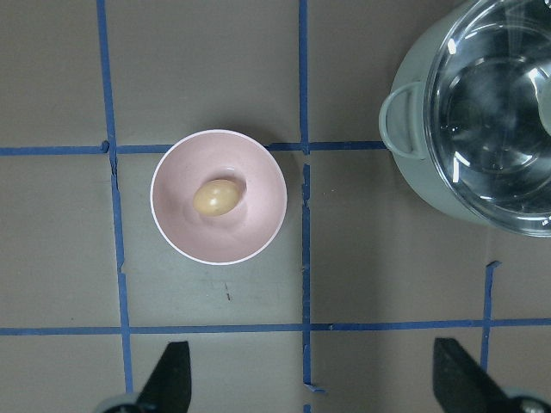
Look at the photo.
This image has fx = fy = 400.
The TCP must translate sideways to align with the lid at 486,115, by 220 mm to the right.
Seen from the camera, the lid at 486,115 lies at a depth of 448 mm.
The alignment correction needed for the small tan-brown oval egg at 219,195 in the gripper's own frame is 84 mm to the left and 37 mm up.
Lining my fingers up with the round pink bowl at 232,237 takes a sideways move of 71 mm to the left.
